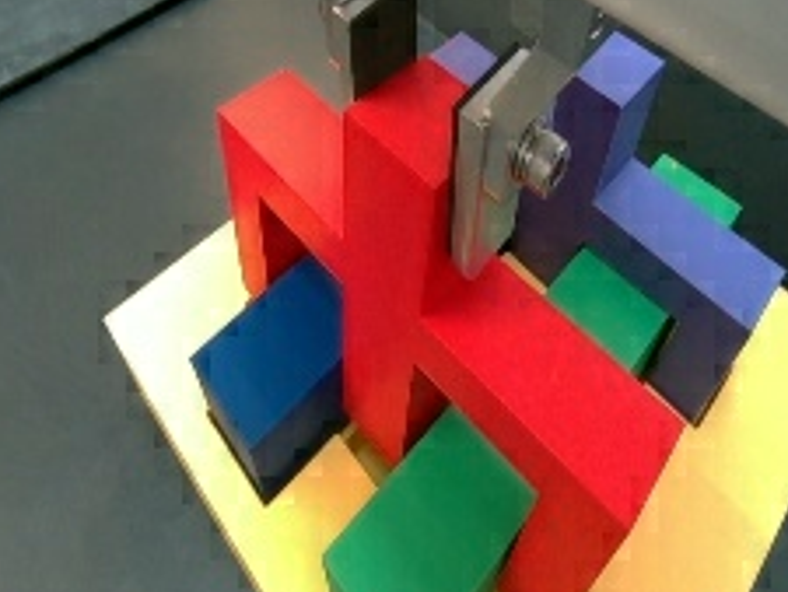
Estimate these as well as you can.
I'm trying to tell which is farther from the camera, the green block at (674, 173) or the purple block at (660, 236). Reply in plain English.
Looks like the green block.
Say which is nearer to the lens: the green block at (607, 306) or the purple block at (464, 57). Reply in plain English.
That's the green block.
